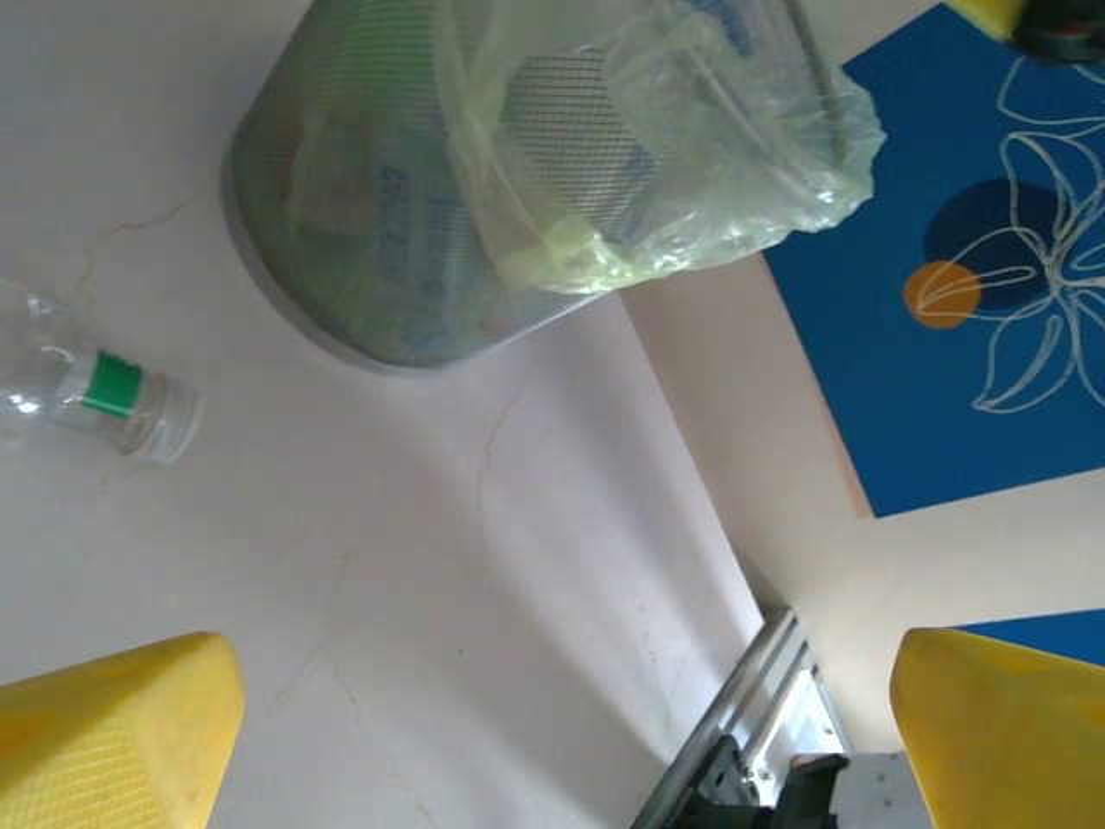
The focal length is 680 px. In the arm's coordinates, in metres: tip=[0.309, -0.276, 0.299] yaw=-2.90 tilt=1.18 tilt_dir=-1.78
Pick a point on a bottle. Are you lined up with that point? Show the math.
Bottle: pixel (59, 379)
Spot straight below the gripper: (42, 759)
Offset right in the image ≈ -0.049 m (measured in the arm's xy plane; from this camera angle, the point appears right of the landing spot)
Offset up in the image ≈ 0.133 m
Image right, in the arm's axes = (cos(yaw), sin(yaw)) = (cos(-2.90), sin(-2.90)) = (-0.971, -0.239)
Image up, in the arm's axes = (-sin(yaw), cos(yaw)) = (0.239, -0.971)
Move = offset right * image right + offset up * image up = -0.049 * (-0.971, -0.239) + 0.133 * (0.239, -0.971) = (0.079, -0.117) m
New position = tip + move = (0.309, -0.276) + (0.079, -0.117) = (0.388, -0.393) m
Distance to move = sqrt(0.079^2 + (-0.117)^2) = 0.141 m
Lined up (within 0.02 m)? 0.141 >= 0.02, so no
